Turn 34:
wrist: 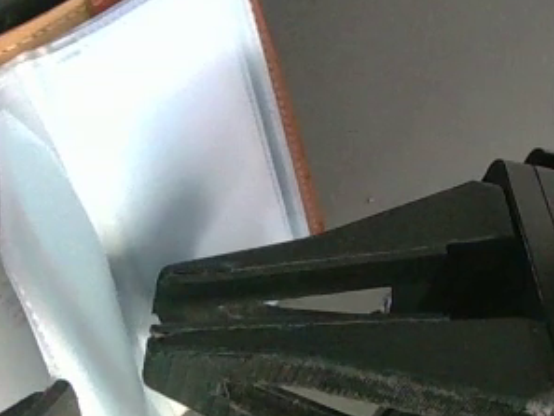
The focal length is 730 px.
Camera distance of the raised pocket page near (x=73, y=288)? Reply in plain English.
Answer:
Its depth is about 0.137 m.
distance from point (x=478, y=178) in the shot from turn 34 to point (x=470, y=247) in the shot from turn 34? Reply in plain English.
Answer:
Best guess: 0.252 m.
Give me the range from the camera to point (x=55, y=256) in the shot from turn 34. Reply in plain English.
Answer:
0.135 m or so.
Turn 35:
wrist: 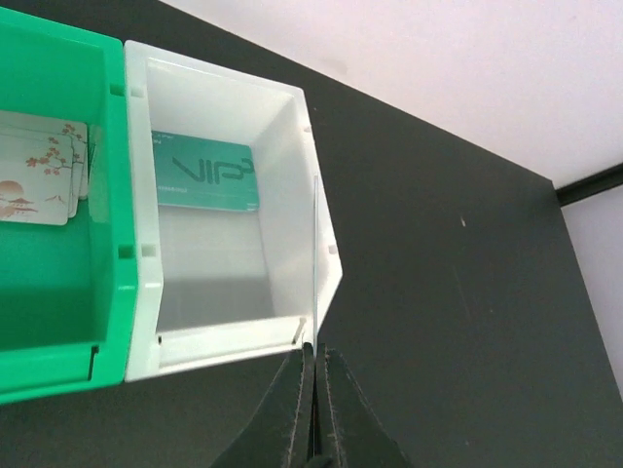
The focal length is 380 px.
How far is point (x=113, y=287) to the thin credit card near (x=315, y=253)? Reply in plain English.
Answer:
I get 0.116 m.
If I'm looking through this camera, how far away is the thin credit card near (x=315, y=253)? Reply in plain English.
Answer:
0.240 m or so.
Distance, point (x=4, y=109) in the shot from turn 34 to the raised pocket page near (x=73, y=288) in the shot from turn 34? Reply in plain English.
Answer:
Close to 0.035 m.
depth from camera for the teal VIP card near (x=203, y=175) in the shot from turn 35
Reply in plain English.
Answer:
Around 0.286 m.
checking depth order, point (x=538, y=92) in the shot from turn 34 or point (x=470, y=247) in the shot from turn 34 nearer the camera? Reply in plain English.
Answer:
Point (x=470, y=247) in the shot from turn 34 is in front.
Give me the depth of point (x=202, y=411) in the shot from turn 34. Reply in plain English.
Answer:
About 0.161 m.
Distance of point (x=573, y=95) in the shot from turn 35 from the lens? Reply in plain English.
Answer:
About 0.497 m from the camera.
